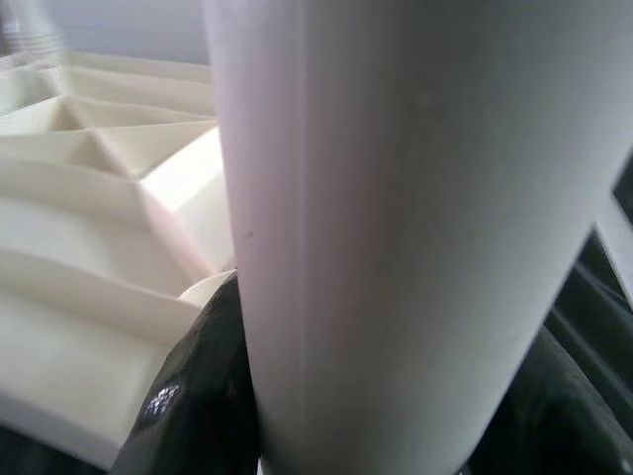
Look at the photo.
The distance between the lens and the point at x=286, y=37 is 41 mm.
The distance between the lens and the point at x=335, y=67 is 40 mm.
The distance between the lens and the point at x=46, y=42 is 414 mm.
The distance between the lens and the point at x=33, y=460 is 143 mm.
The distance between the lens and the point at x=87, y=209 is 241 mm.
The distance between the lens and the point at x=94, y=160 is 263 mm.
